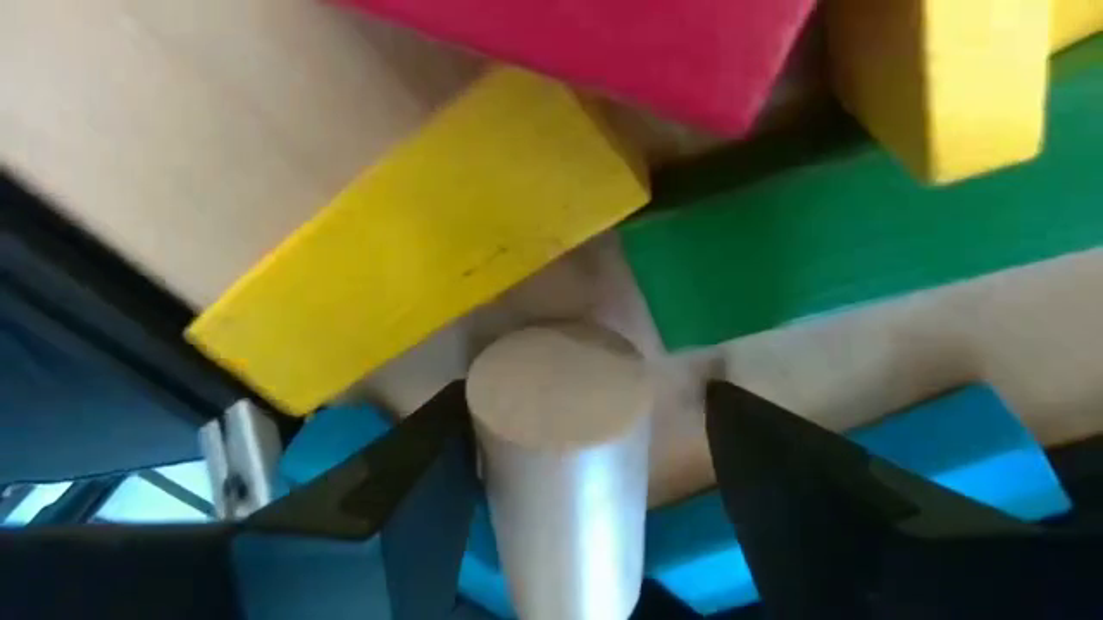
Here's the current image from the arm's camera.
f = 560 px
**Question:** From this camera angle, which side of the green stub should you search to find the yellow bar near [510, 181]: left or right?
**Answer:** left

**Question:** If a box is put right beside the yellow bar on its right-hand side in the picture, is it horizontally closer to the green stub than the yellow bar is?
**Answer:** yes

